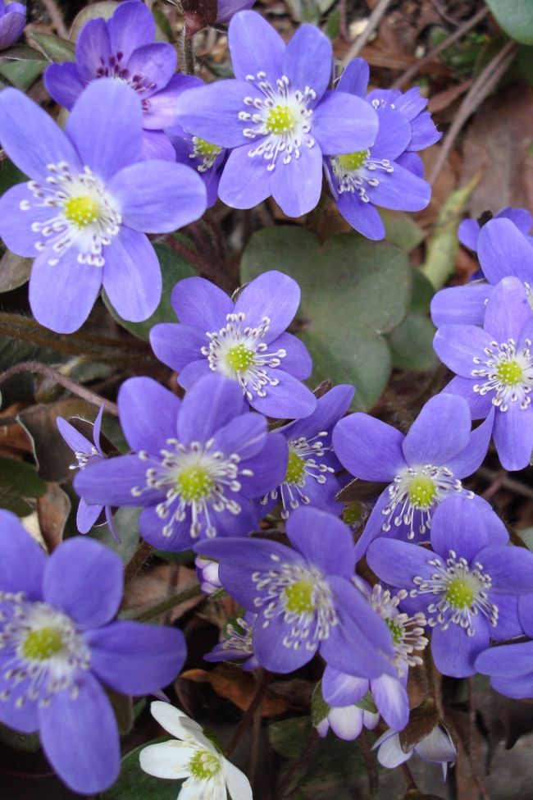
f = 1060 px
How much farther the green leaf seen at 339,300 is than the white petal seen at 166,759 from the camera: 35 mm.
In the real scene, the point at 507,260 and the purple flower seen at 189,462 are separated by 57 mm, point to point.
Of the purple flower seen at 189,462 and the point at 512,89, the camera is closer to the purple flower seen at 189,462.
Out of the point at 507,260 and the purple petal seen at 107,126, the one further from the camera is the point at 507,260.
